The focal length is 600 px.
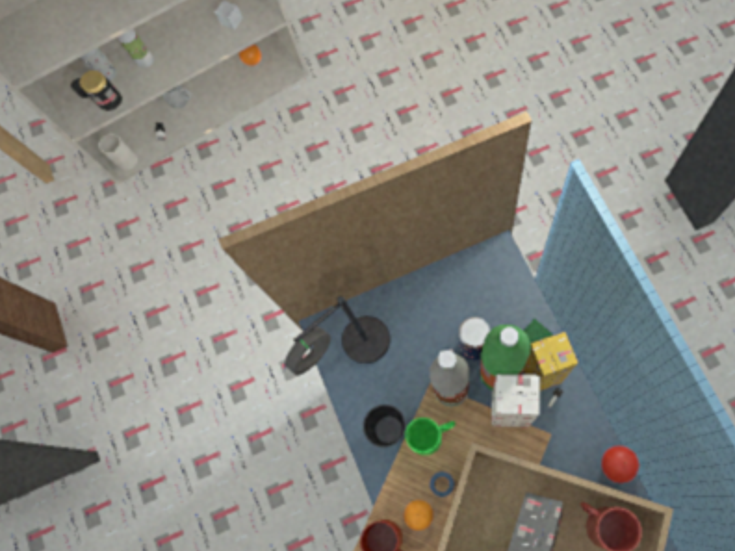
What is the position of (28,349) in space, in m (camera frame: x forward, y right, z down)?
(2.240, -1.161, 0.267)

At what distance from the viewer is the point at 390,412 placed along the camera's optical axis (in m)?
1.258

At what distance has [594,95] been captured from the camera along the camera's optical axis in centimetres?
226.6

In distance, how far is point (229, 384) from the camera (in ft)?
6.821

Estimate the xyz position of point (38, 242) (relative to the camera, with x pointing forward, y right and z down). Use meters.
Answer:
(2.391, -1.185, -0.110)

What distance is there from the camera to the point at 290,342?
2100 mm

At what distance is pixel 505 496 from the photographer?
118.4 centimetres

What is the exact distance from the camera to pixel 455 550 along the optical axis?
116.3 centimetres

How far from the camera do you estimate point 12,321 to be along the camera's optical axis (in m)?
1.981

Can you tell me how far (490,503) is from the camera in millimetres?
1184

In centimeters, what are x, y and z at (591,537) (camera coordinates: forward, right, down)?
(110.0, 44.3, 52.1)

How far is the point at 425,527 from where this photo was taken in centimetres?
115.9
